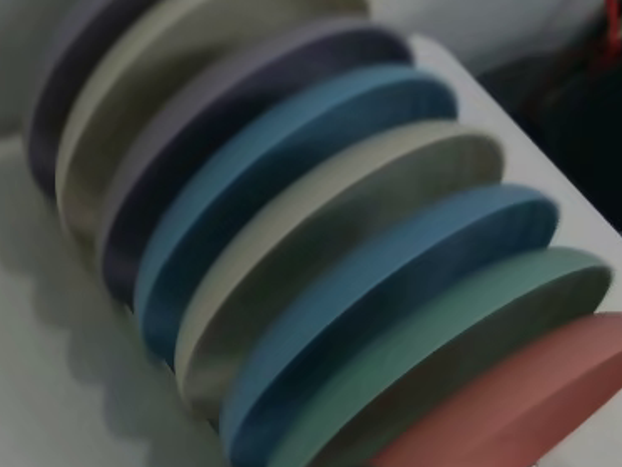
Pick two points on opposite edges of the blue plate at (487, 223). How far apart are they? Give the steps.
Physical span ≈ 16.8 cm
Edge pixels: (221, 429), (525, 187)
Span in pixels = √((525 - 221)² + (429 - 187)²) = 389 px
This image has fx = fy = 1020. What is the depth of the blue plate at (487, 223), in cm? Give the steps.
Depth = focal length · physical span / span in pixels = 1020 · 16.8 / 389 = 44.1 cm
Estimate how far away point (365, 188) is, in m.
0.421
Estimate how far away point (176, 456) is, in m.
0.539
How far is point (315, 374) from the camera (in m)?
0.432
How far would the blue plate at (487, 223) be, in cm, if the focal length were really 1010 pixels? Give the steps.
Depth = focal length · physical span / span in pixels = 1010 · 16.8 / 389 = 43.6 cm
